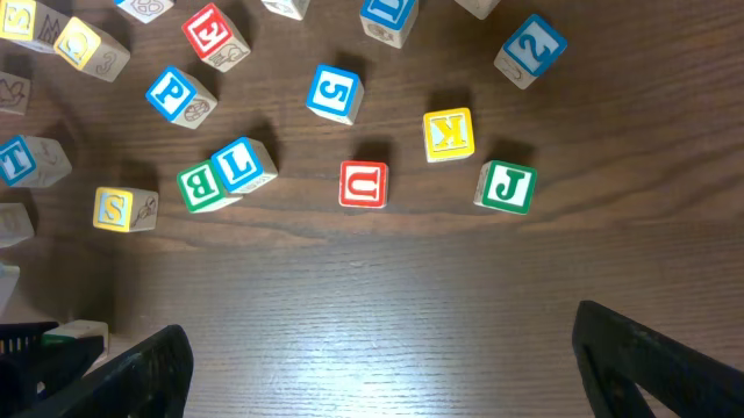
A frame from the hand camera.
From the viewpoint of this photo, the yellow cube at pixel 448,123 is 24 centimeters away.
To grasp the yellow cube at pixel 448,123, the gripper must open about 3 centimeters.
